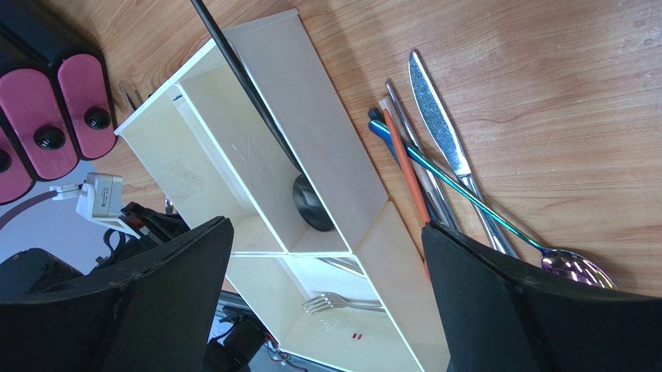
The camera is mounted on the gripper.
What's the camera depth reading for the orange chopstick at 404,163 in cm? Answer in a sentence.
Answer:
The orange chopstick at 404,163 has a depth from the camera of 24 cm.
How much distance lies between the silver knife at 439,124 and the iridescent spoon at 571,264, point to point in cm? Reply in plain English.
Answer:
Straight-line distance, the silver knife at 439,124 to the iridescent spoon at 571,264: 13 cm.
How far apart are the point at 478,248 and the point at 591,90 in real space, point to point in cm? Answer in a sentence.
Answer:
The segment joining the point at 478,248 and the point at 591,90 has a length of 13 cm.
Would you say the point at 248,271 or the silver knife at 439,124 is farther from the camera? Answer in a sentence.
Answer:
Depth comparison of the point at 248,271 and the silver knife at 439,124: the farther is the point at 248,271.
